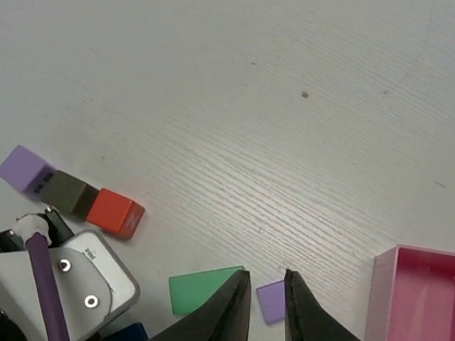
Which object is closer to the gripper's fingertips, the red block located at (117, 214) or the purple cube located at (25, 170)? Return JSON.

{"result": "red block"}

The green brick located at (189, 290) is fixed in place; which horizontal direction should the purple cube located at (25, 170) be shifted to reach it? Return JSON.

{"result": "right"}

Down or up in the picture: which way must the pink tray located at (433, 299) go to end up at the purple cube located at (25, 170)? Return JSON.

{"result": "up"}

